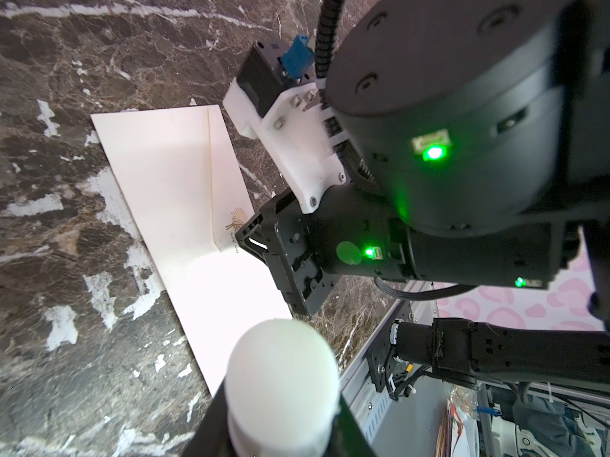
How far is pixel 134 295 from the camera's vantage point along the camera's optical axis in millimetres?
166

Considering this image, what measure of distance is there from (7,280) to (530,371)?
474mm

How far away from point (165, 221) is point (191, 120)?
0.087 metres

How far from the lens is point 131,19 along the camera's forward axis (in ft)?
0.589

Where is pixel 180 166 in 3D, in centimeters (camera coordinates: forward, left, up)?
(19.9, 10.3, 4.7)

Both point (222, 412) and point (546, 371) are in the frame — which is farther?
point (546, 371)

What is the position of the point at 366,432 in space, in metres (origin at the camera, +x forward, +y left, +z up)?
(0.393, -0.088, -0.283)

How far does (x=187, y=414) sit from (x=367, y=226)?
0.622 ft

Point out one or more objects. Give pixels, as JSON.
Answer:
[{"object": "white stick", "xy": [283, 376]}]

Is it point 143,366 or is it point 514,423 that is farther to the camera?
point 514,423

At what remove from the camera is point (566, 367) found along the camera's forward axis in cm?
29.9

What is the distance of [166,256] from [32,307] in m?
0.077

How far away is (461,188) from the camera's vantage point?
7.6 centimetres

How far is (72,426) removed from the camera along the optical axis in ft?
0.445

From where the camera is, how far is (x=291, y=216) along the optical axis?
0.148 m

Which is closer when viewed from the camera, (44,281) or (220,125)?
(44,281)

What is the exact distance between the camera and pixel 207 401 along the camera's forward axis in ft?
0.664

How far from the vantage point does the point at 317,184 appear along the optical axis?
0.528 ft
